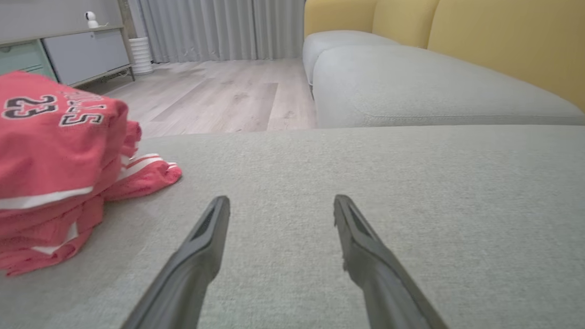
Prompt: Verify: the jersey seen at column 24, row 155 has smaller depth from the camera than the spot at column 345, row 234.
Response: no

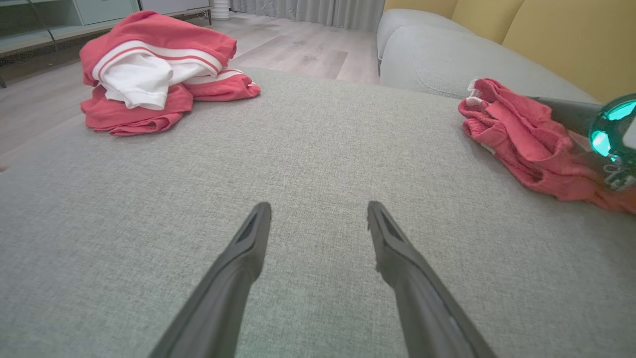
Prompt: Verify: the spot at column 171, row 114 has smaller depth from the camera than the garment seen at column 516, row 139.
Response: no

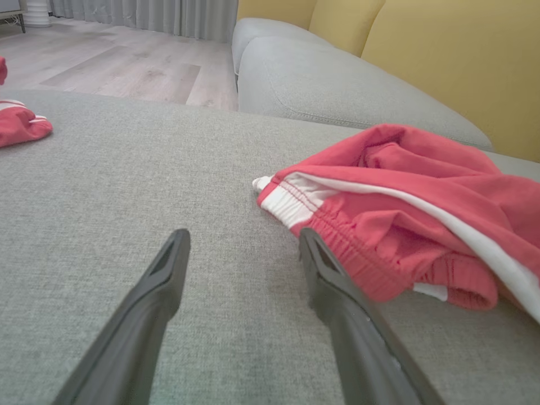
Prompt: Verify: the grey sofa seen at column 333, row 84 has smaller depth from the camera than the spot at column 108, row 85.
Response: yes

